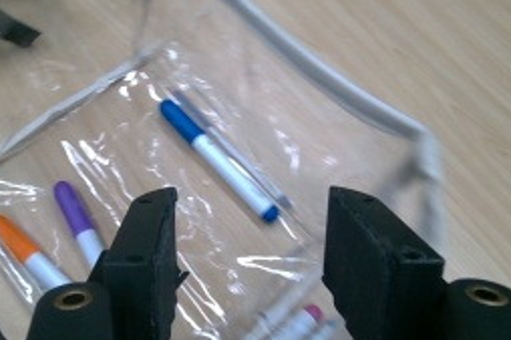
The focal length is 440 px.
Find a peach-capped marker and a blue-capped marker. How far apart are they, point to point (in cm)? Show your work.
Peach-capped marker: pixel (27, 250), depth ≈ 31.1 cm
Blue-capped marker: pixel (246, 188), depth ≈ 33.9 cm
Difference across the image ≈ 16.5 cm
Depth difference = 33.9 - 31.1 = 2.8 cm
Total distance = √(difference across the image² + depth difference²) = √(16.5² + 2.8²) = 16.7 cm
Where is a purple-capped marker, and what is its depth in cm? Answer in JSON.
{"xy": [69, 200], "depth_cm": 32.9}
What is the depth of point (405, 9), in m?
0.436
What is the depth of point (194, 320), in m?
0.313
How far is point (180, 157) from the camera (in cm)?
35.9
